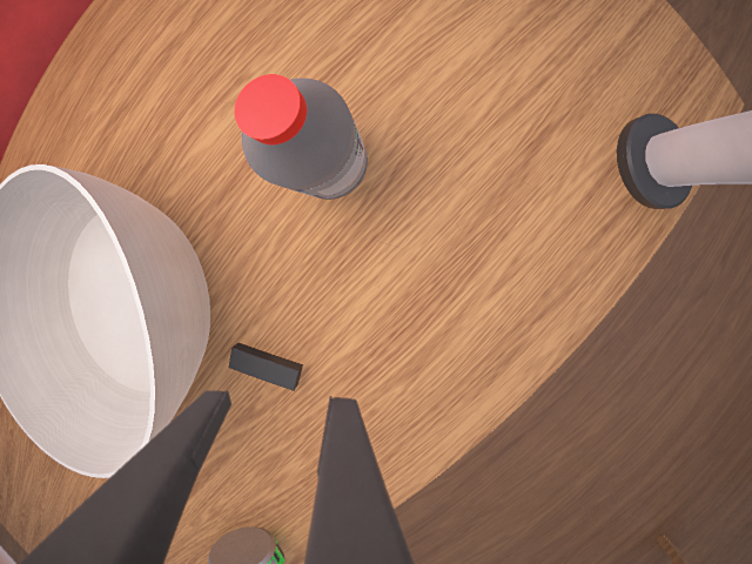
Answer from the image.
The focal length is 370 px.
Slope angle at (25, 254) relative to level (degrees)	79°
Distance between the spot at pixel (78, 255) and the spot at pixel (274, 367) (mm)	260 millimetres
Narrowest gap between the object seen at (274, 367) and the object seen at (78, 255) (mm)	24 millimetres
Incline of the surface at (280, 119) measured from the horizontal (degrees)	0°
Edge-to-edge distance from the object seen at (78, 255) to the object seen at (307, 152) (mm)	90 millimetres
